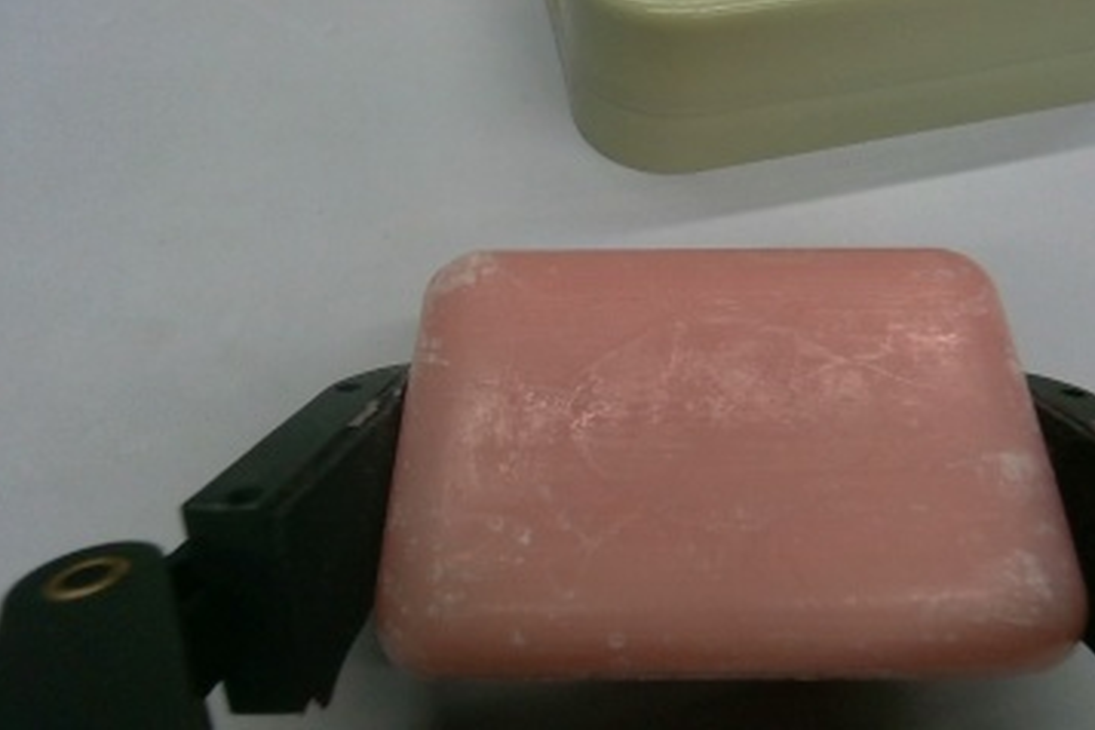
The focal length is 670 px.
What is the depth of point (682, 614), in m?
0.060
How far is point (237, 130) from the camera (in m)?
0.137
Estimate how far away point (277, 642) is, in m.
0.061
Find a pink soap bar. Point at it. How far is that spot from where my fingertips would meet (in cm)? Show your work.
Where the fingertips would meet: at (695, 400), depth ≈ 11.2 cm
Pink soap bar: at (728, 483), depth ≈ 6.5 cm
Forward = object depth − fingertip depth = 6.5 − 11.2 = -4.7 cm
Right of the fingertips ≈ -0.1 cm
Down from the fingertips ≈ 0.5 cm
Total distance = √(forward² + right² + down²) = √((-4.7)² + (-0.1)² + 0.5²) = 4.7 cm
